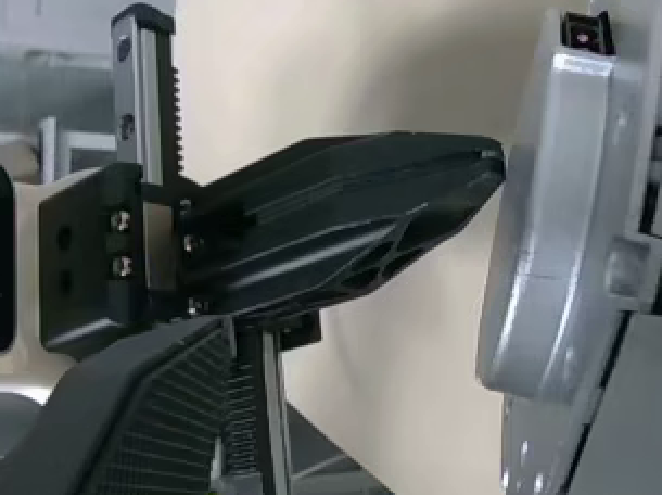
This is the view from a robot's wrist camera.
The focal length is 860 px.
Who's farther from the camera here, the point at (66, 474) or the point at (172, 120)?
The point at (172, 120) is farther.

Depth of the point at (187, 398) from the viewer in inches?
About 3.4 inches.

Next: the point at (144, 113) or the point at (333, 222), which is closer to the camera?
Pretty sure it's the point at (333, 222).

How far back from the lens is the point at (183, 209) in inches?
It's about 6.9 inches away.

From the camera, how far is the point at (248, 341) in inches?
I'd estimate 7.2 inches.

